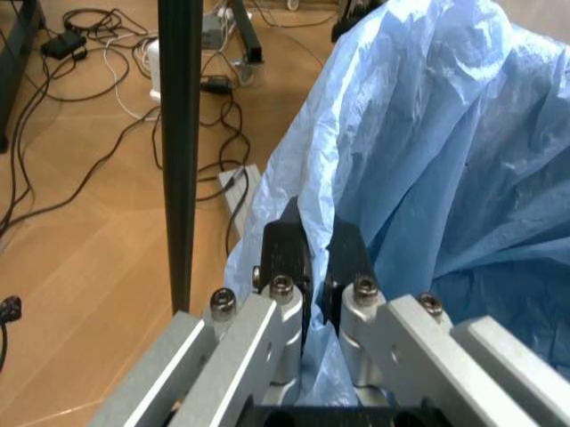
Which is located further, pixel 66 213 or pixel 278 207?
pixel 66 213

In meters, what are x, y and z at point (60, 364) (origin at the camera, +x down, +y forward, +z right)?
(0.240, 0.602, -0.475)

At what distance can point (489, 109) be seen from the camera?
14.7cm

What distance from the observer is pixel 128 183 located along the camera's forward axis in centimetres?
89.1

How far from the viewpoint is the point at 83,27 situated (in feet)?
4.383

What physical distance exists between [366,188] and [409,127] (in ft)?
0.110

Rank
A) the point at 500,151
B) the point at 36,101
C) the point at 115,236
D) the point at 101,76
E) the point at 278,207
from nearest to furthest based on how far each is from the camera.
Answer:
the point at 278,207, the point at 500,151, the point at 115,236, the point at 36,101, the point at 101,76

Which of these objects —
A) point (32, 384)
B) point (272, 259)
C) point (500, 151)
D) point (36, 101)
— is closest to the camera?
point (272, 259)

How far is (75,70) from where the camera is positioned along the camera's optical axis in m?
1.156

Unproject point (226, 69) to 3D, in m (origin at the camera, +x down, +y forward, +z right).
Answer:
(-0.502, 1.338, -0.268)

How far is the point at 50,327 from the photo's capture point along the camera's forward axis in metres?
0.637

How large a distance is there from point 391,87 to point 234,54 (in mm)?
1411

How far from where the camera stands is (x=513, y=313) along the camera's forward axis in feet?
0.613

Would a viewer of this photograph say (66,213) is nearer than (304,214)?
No

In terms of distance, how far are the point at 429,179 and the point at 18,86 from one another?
1402mm

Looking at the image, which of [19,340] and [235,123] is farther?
[235,123]

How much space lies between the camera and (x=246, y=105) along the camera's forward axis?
1.220 metres

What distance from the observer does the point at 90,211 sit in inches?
32.13

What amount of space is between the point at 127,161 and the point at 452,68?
39.72 inches

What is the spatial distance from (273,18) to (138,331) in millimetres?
1579

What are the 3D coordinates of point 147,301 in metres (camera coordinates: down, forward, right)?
(0.162, 0.704, -0.337)

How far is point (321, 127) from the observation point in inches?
4.02

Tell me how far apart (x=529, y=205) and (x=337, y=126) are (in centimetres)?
14.0
